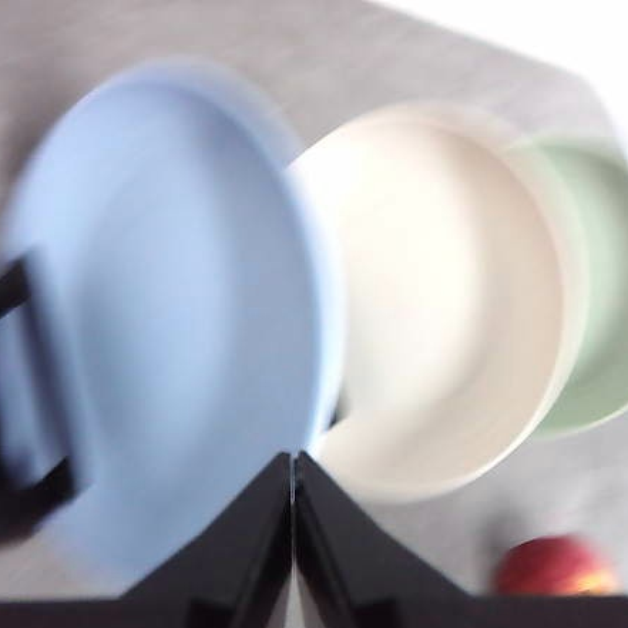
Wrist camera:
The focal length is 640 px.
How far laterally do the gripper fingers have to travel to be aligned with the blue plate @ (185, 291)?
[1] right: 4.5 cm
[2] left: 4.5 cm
2
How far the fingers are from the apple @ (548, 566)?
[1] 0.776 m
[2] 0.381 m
2
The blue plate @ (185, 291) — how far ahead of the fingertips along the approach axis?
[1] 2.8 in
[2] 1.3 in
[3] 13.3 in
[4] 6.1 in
4
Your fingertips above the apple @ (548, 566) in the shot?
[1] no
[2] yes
2
